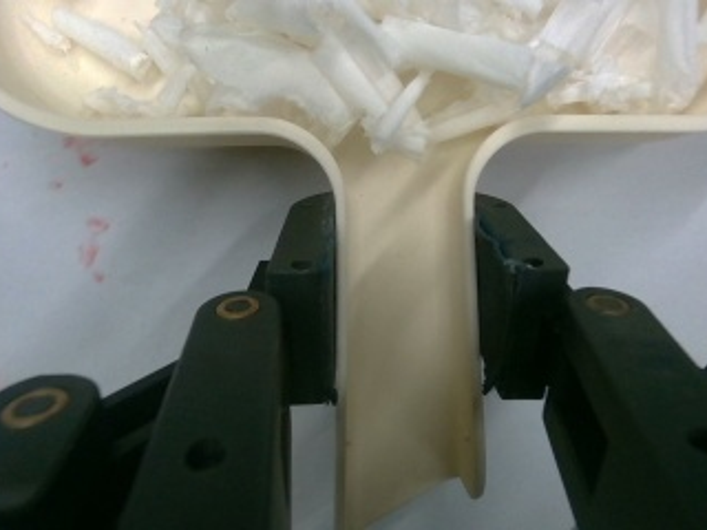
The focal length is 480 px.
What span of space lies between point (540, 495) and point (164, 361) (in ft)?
0.332

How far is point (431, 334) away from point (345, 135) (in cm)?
4.3

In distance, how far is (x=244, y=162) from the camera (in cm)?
11.5

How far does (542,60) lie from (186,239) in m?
0.086

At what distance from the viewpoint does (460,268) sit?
89 millimetres

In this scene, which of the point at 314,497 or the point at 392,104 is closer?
the point at 392,104

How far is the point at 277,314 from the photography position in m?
0.064

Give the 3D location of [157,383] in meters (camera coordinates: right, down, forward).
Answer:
(-0.025, 0.015, 0.063)

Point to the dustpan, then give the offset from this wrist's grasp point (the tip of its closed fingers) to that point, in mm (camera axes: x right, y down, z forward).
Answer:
(407, 365), offset (1, 24, -13)

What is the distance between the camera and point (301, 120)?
3.56 inches

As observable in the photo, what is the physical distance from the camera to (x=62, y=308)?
0.119m

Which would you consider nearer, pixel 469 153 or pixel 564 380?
pixel 564 380

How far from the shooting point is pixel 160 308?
118 mm

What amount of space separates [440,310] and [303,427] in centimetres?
5.1

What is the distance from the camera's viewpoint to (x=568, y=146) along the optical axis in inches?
4.49

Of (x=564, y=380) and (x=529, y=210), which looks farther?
(x=529, y=210)

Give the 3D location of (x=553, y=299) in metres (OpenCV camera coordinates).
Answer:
(0.029, 0.005, 0.069)

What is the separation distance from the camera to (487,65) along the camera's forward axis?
0.082 m
